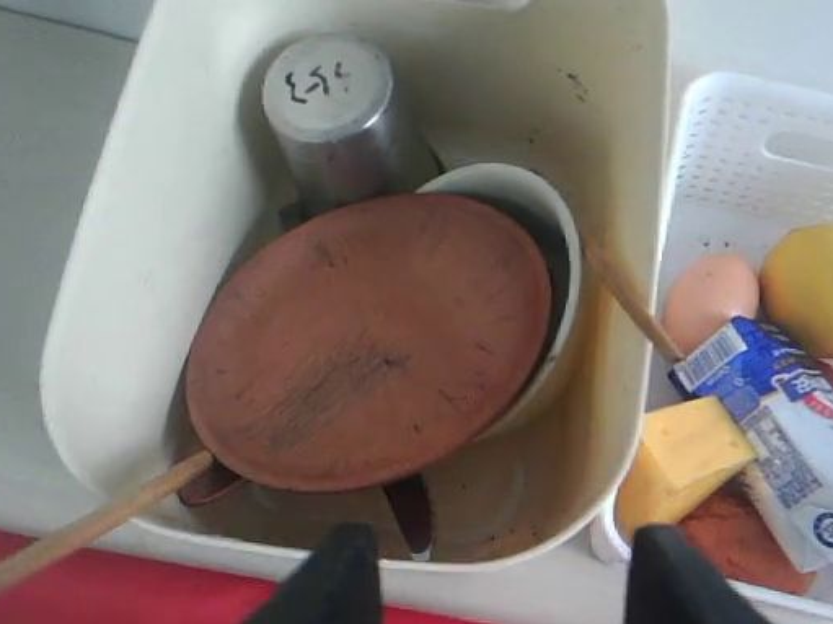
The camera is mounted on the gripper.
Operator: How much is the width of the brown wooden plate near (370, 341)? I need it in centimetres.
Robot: 14.6
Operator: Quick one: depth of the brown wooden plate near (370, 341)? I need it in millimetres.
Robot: 318
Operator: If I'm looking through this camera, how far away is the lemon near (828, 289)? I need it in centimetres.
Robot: 35.1
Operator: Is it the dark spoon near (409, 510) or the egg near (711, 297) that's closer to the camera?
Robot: dark spoon
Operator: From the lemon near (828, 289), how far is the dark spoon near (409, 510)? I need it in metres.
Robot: 0.205
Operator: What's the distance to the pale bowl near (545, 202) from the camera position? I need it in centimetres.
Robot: 31.3
